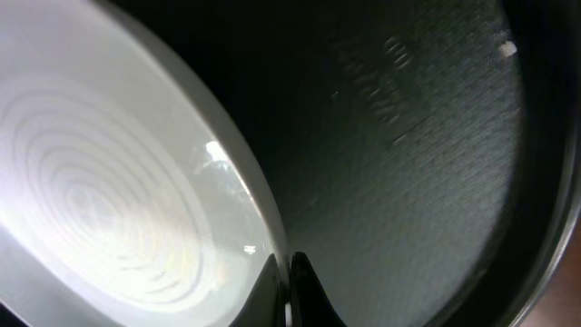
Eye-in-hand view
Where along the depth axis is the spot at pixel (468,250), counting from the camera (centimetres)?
Somewhere near 16.0 centimetres.
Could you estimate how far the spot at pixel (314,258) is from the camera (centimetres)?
Close to 17.2 centimetres.
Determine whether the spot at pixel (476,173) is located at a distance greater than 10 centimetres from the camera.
yes
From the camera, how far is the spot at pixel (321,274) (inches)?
Close to 6.9 inches.
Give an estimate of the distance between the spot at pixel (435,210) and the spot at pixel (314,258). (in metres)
Around 0.072 metres.
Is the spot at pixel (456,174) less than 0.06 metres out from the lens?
no
